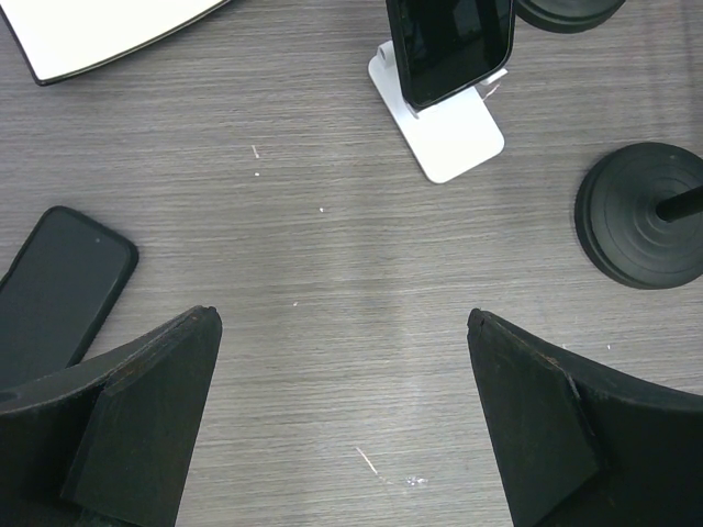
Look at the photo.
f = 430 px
Is the closest approach of the TCP's axis to the phone seen at (450, 43) within 3 centimeters?
a: No b: Yes
a: No
Along the gripper's pointing direction, would the white stand seen at (453, 136) lie beyond a 8 centimeters advance?
a: No b: Yes
b: Yes
How far ahead along the tool axis is the phone seen at (450, 43) from the TCP?
a: 17.5 centimeters b: 29.0 centimeters
a: 17.5 centimeters
gripper axis vs the white stand seen at (453, 136): inside 5 centimeters?
a: Yes b: No
b: No
